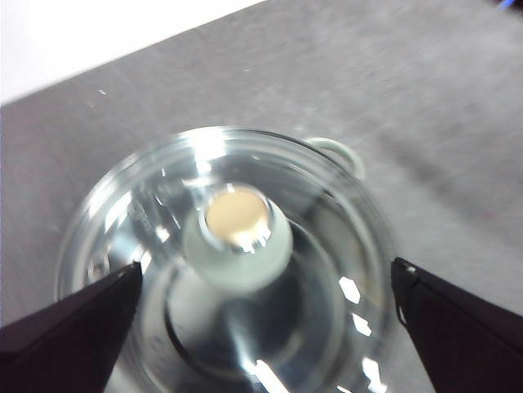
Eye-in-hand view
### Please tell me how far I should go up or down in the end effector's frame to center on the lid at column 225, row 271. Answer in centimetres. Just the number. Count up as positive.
-5.4

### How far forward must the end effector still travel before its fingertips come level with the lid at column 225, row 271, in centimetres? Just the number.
8.7

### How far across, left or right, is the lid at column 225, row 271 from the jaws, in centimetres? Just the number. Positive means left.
+2.7

